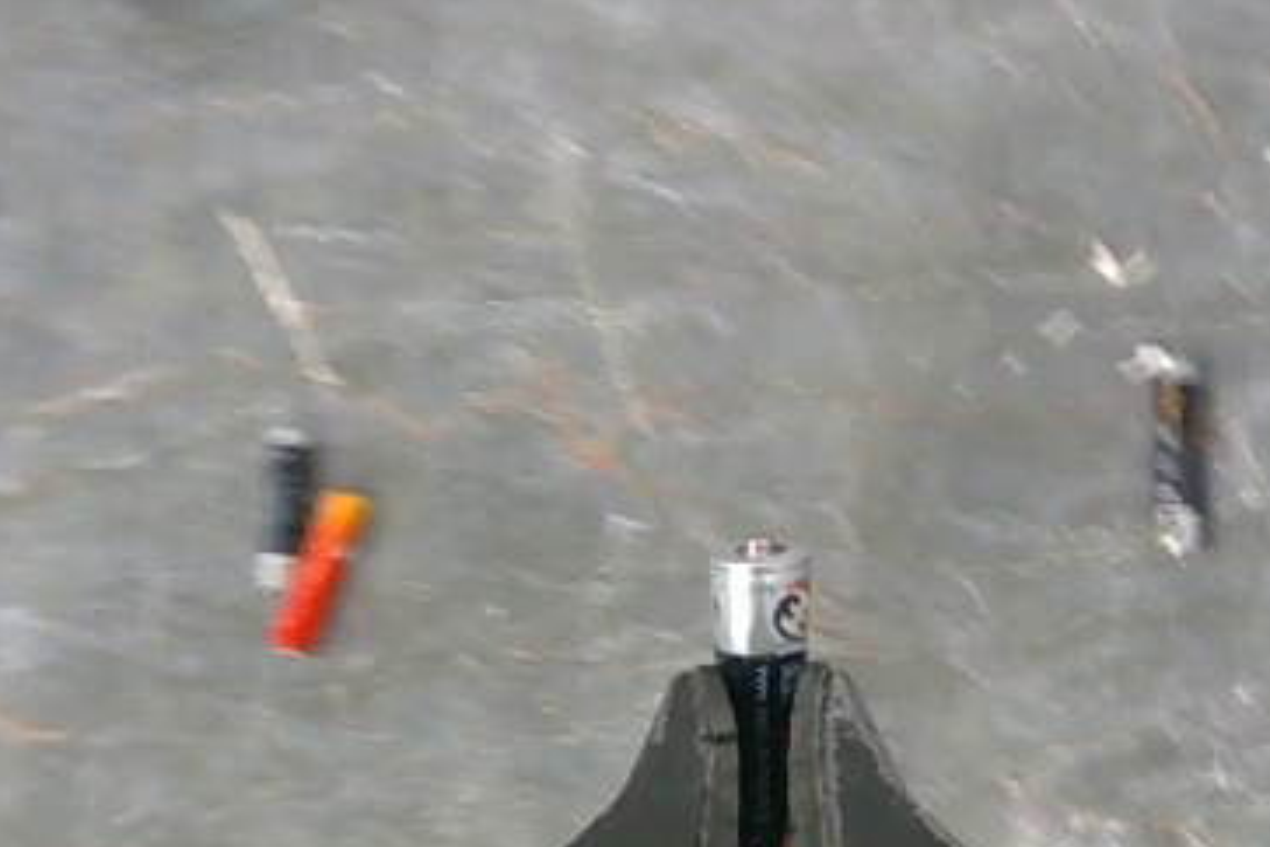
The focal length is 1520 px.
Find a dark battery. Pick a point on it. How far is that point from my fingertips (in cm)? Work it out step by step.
Where the fingertips would meet: at (772, 704), depth ≈ 14.9 cm
Dark battery: at (1170, 369), depth ≈ 32.8 cm
Forward = object depth − fingertip depth = 32.8 − 14.9 = 17.9 cm
Right of the fingertips ≈ 8.5 cm
Down from the fingertips ≈ -5.2 cm
Straight-line distance = √(forward² + right² + down²) = √(17.9² + 8.5² + (-5.2)²) = 20.5 cm
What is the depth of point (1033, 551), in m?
0.335
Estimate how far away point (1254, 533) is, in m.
0.321
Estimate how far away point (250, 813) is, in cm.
38.3
